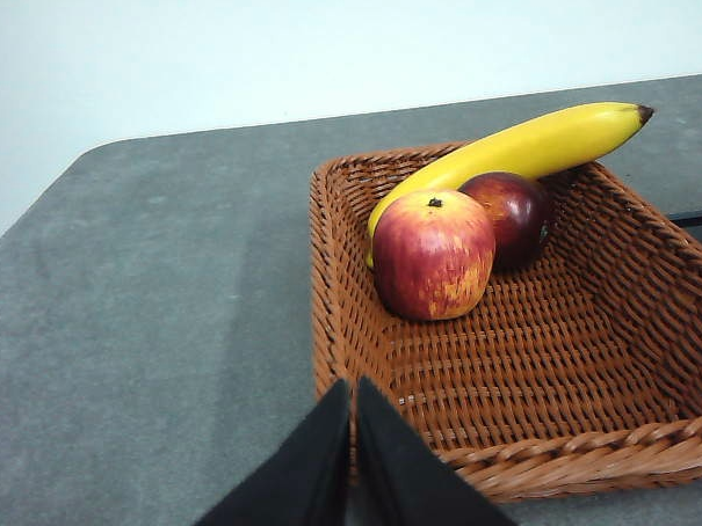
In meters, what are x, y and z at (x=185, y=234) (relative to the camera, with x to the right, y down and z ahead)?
(-0.142, -0.024, 0.451)

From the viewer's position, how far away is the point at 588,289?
322 mm

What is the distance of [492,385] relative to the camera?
0.267m

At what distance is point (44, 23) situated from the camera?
603 mm

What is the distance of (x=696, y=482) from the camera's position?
0.223 meters

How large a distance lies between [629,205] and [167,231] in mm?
354

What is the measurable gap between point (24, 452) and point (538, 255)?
1.026ft

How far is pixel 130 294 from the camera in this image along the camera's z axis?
0.379 meters

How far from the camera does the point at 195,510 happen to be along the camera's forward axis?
0.232 meters

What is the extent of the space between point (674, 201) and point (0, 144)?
74.6 cm

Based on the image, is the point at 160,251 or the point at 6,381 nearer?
the point at 6,381

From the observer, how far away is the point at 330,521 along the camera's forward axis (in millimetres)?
91

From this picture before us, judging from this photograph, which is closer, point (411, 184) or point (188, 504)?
point (188, 504)

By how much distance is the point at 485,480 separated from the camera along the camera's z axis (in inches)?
6.74

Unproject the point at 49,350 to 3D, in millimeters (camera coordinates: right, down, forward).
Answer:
(-190, 55, 334)

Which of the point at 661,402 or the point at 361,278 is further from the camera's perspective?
the point at 361,278

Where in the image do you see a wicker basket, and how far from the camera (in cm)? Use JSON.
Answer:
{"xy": [577, 371], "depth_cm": 27.1}

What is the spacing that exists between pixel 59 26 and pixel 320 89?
12.03 inches
